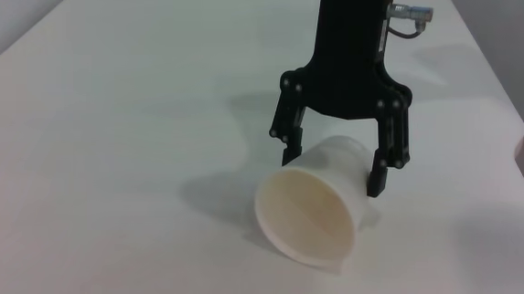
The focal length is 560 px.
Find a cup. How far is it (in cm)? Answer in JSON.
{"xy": [299, 222], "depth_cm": 39.1}
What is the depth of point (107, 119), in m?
0.568
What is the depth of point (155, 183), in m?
0.471
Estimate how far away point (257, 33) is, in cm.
74.5
